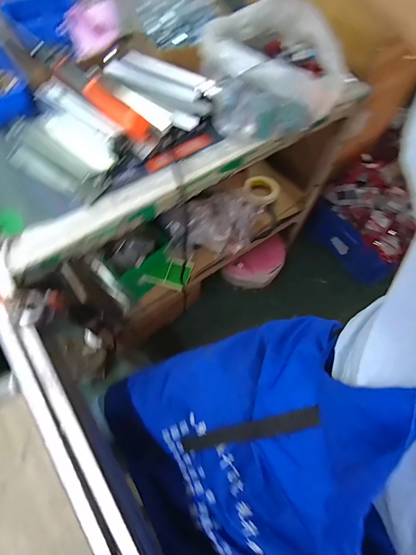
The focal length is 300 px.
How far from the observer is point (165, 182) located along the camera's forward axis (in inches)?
19.35

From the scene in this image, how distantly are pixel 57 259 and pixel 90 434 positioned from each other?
9.89 inches

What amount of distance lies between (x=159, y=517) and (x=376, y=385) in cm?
45.0

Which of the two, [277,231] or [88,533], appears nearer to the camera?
[88,533]

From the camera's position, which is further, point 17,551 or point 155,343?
point 155,343

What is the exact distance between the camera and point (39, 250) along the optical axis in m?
0.440

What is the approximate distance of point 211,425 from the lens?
477 millimetres

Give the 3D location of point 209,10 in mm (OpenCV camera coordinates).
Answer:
(2, -539, 601)

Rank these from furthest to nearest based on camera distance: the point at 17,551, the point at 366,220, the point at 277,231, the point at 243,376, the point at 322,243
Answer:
1. the point at 322,243
2. the point at 366,220
3. the point at 277,231
4. the point at 243,376
5. the point at 17,551

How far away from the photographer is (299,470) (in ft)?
1.224

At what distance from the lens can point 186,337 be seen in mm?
1144

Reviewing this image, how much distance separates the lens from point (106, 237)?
1.577ft

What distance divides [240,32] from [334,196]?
754mm

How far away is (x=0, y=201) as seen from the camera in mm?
481

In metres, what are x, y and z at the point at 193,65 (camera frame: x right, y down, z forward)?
(-0.027, -0.398, 0.557)

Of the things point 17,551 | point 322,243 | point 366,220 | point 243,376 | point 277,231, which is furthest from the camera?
point 322,243

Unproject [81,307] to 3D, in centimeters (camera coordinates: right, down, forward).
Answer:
(-28.8, 6.8, 67.3)

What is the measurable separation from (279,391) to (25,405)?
33.5cm

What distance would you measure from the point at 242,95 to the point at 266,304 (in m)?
0.800

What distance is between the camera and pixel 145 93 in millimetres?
553

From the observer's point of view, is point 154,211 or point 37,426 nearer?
point 37,426

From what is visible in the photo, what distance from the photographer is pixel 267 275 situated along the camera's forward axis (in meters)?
1.091

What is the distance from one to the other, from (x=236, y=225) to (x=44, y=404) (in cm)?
67.0
